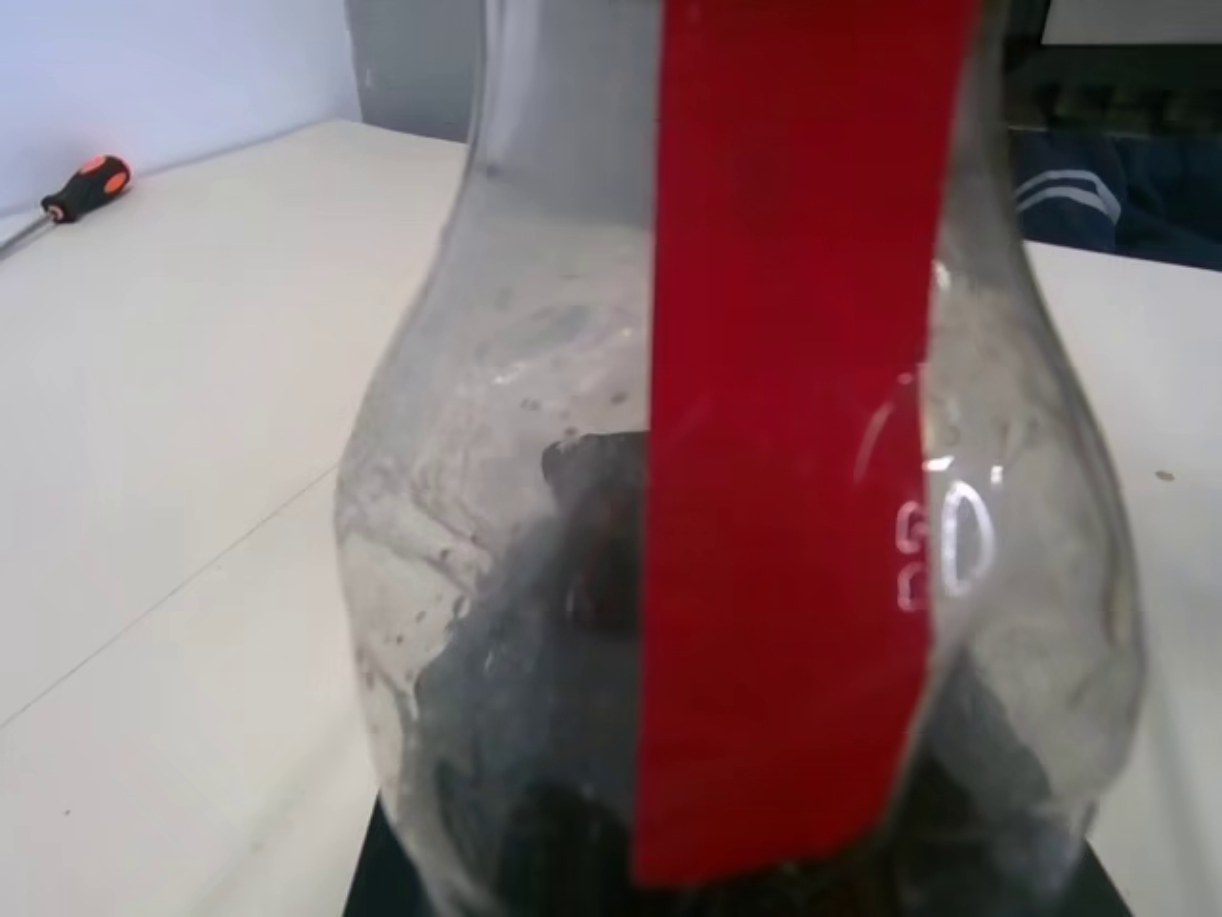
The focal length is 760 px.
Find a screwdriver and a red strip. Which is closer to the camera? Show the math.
Screwdriver: pixel (104, 176), depth ≈ 54.6 cm
Red strip: pixel (808, 109), depth ≈ 8.4 cm
Depths: 8.4 < 54.6
Closer to the camera: red strip
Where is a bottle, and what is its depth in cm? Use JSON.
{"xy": [516, 530], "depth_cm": 17.3}
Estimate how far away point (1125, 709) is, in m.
0.18
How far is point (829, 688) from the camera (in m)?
0.08
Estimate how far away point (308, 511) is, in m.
0.28
